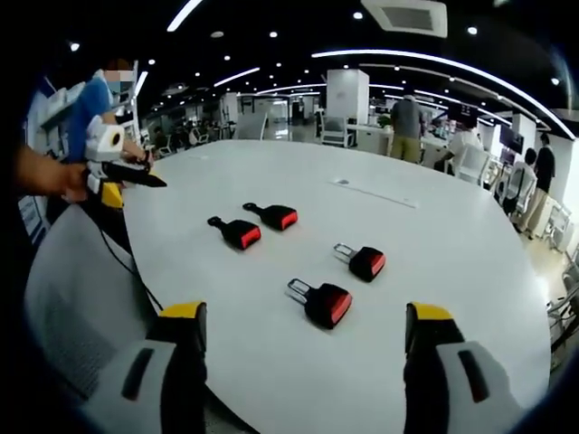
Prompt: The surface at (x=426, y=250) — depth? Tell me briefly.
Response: About 32.4 cm from the camera.

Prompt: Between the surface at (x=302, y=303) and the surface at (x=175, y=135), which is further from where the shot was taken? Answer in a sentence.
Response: It would be the surface at (x=175, y=135).

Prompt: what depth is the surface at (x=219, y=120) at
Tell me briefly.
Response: Somewhere near 554.8 cm.

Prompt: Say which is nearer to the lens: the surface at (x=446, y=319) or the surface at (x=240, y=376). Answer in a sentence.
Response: It looks like the surface at (x=446, y=319) is nearer.

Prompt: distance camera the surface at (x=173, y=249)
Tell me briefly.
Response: Roughly 33.6 cm.

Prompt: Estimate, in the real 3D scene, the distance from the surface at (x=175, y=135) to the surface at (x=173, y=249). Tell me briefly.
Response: 609.0 cm or so.

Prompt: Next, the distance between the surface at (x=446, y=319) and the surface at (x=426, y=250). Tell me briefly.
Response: Somewhere around 31.2 cm.

